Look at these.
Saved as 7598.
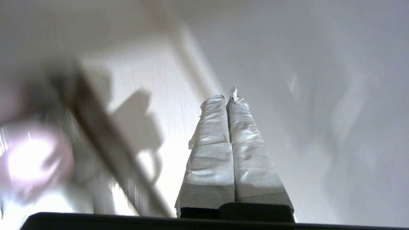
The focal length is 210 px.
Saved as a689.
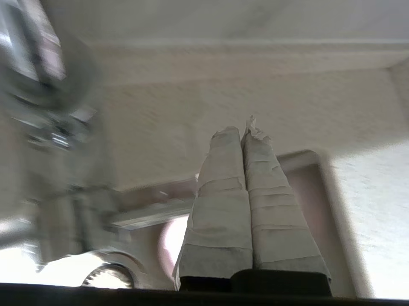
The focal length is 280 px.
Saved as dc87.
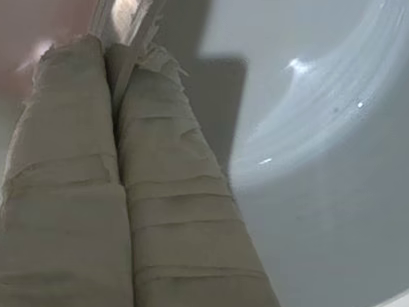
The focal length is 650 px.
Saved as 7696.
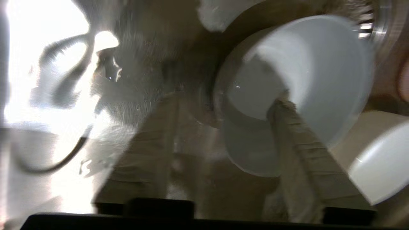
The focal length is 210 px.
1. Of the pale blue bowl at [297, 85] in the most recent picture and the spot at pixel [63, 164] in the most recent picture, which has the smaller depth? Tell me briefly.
The spot at pixel [63, 164] in the most recent picture, by the look of it.
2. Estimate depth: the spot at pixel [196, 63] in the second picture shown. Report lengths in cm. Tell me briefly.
Somewhere near 25.8 cm.
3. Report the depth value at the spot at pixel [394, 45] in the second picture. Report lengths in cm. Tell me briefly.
I'd estimate 32.7 cm.
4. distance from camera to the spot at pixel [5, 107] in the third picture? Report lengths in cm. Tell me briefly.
Maybe 40.2 cm.
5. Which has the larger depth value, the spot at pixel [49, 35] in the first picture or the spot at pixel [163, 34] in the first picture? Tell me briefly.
I think the spot at pixel [163, 34] in the first picture.
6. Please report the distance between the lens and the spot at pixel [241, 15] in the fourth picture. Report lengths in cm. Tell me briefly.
Roughly 14.7 cm from the viewpoint.
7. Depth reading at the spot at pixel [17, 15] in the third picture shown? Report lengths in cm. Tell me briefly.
Maybe 39.8 cm.
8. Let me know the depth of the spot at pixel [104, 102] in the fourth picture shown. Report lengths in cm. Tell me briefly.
15.2 cm.
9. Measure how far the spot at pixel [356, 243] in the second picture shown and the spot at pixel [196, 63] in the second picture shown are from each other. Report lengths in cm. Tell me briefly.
It's about 26.0 cm.
